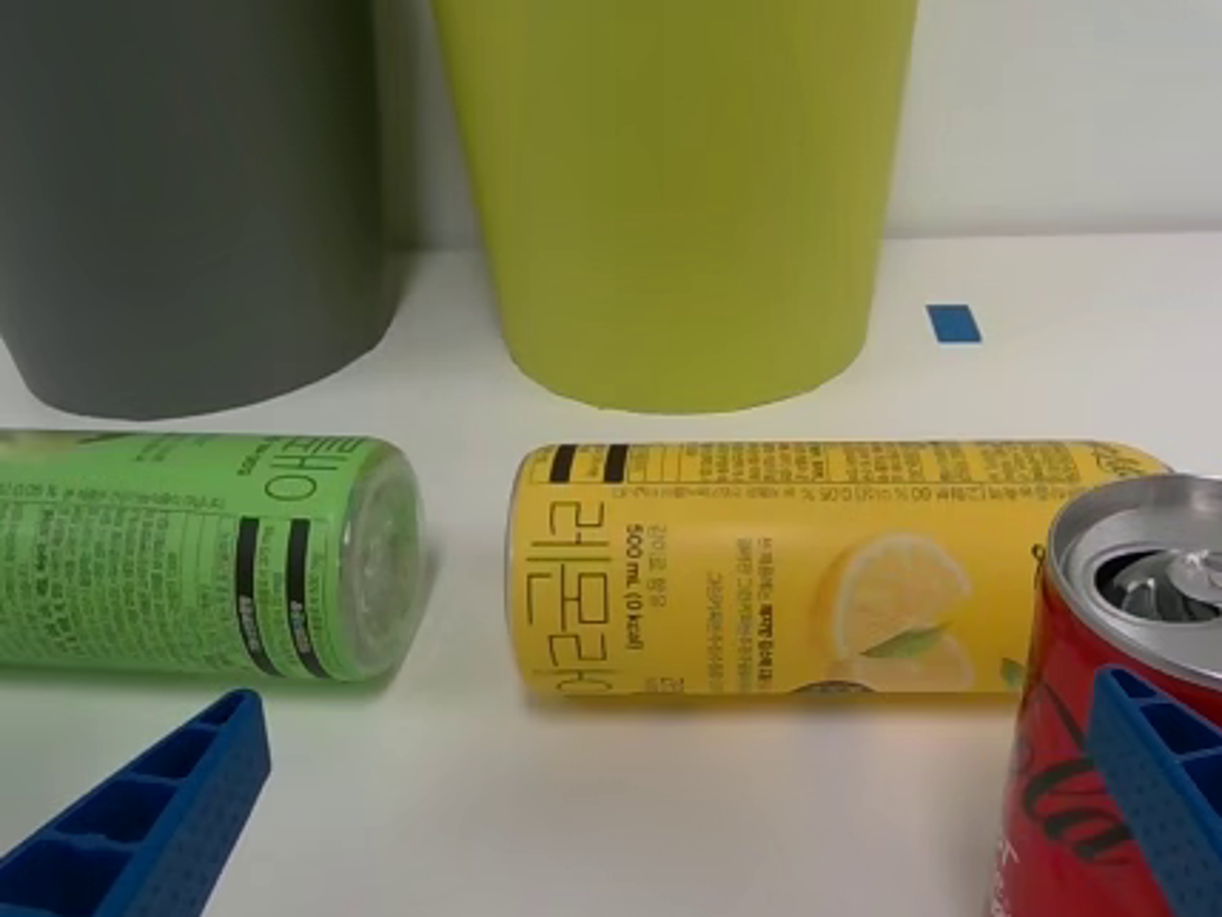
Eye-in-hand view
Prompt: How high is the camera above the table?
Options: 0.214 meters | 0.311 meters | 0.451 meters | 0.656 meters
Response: 0.214 meters

